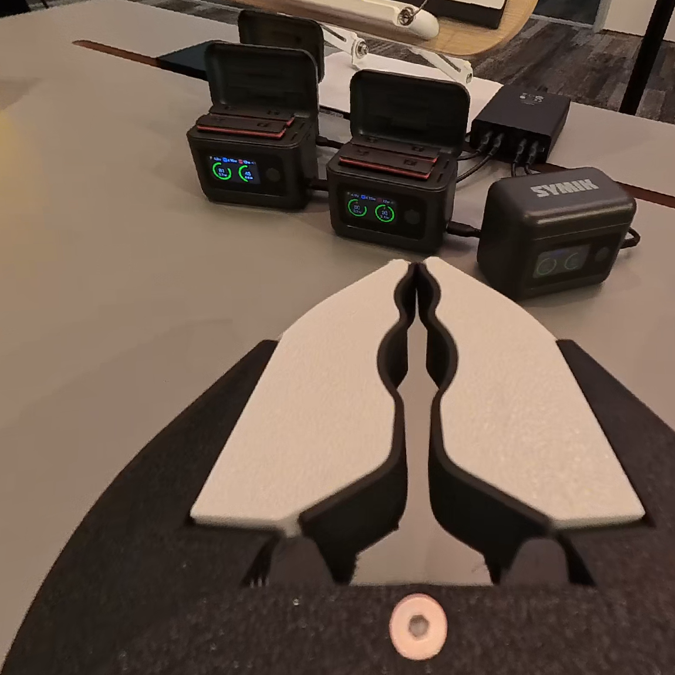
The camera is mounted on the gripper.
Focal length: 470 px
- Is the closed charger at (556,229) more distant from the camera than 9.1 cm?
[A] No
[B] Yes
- [B] Yes
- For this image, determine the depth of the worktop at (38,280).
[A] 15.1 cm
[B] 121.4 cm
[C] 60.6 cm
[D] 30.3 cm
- [D] 30.3 cm
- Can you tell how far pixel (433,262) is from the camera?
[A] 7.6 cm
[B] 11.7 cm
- [B] 11.7 cm
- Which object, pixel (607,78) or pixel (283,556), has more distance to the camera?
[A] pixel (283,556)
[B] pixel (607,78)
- [B] pixel (607,78)
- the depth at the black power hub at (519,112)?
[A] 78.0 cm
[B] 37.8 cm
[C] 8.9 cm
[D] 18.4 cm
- [B] 37.8 cm
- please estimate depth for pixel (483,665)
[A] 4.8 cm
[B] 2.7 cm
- [A] 4.8 cm
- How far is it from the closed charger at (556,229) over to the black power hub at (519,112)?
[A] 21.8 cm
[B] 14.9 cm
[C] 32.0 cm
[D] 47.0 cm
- [A] 21.8 cm
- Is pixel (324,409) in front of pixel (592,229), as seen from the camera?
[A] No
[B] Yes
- [B] Yes
